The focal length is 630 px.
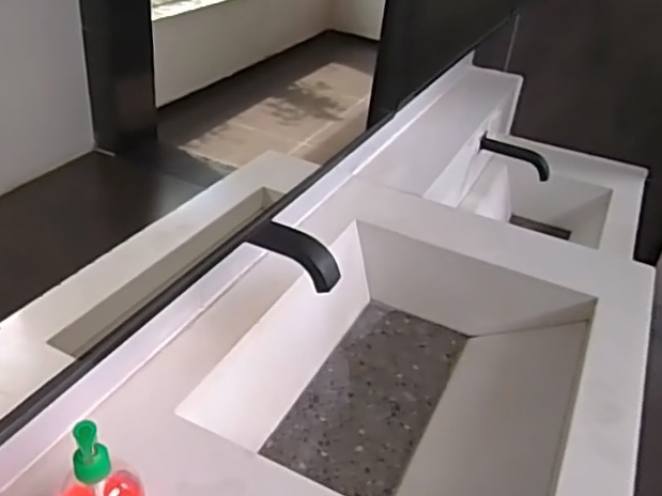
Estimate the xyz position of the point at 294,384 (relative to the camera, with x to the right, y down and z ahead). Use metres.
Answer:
(-0.059, 0.219, 1.010)

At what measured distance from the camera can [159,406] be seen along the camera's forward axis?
2.509 feet

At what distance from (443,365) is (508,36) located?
1307mm

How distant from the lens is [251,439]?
0.901 metres

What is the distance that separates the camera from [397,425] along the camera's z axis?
990 millimetres

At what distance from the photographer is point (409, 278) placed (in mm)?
1208

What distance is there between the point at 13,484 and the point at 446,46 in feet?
5.410

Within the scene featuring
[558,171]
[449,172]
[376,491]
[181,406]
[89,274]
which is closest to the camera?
[181,406]

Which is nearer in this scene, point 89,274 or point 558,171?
point 89,274

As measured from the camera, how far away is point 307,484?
26.85 inches

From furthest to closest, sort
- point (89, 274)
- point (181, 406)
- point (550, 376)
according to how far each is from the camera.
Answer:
1. point (550, 376)
2. point (89, 274)
3. point (181, 406)

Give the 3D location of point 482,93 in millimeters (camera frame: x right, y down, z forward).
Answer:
(453, -462, 1927)

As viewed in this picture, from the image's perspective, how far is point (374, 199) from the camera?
1257 millimetres

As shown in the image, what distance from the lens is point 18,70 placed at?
2.268 metres

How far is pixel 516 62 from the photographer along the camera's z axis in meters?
2.087

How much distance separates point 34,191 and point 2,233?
0.231 metres

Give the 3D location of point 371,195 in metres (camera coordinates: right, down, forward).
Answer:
(0.079, -0.104, 1.261)

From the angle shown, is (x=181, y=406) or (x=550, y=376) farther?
(x=550, y=376)

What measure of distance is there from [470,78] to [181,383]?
1414 millimetres

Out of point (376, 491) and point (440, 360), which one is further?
point (440, 360)

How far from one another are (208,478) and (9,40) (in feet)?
6.768

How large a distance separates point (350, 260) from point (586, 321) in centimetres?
41.6

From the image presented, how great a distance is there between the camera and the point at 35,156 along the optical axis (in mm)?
2466
